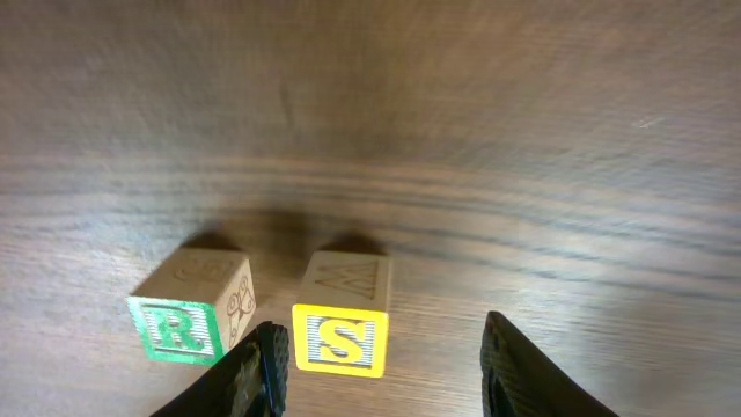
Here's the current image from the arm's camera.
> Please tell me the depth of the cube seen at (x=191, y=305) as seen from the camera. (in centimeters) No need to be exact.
12cm
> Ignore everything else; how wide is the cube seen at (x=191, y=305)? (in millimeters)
45mm
